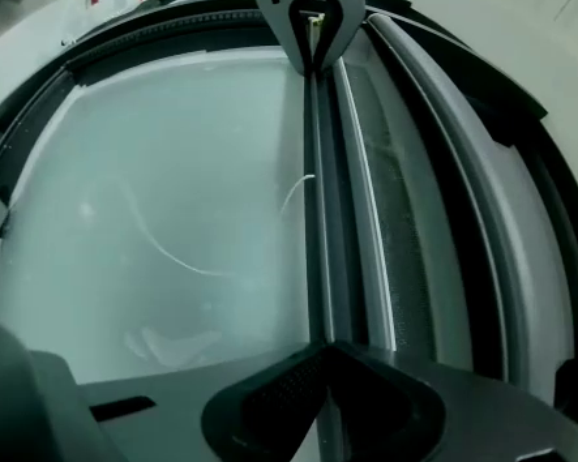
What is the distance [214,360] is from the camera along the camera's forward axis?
139mm

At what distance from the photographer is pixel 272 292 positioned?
0.152 m

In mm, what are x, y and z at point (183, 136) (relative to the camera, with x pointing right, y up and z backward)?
(-142, 123, -243)

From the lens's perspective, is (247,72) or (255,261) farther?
(247,72)

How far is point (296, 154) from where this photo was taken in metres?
0.204

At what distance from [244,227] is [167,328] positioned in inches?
4.28

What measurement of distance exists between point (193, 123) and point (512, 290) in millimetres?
369

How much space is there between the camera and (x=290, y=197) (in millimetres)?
182

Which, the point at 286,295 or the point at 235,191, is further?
the point at 235,191

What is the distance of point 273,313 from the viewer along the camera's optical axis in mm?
147

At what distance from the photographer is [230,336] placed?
144 millimetres

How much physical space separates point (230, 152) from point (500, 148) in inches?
31.03

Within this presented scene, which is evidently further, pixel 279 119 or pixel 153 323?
pixel 279 119

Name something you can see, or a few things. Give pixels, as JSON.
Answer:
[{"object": "bar", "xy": [321, 223]}]

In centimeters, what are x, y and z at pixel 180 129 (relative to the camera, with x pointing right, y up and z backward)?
(-15.1, 13.7, -25.0)

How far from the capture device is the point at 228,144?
213 mm

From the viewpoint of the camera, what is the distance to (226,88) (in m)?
0.296

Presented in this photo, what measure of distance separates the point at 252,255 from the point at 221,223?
0.133 feet
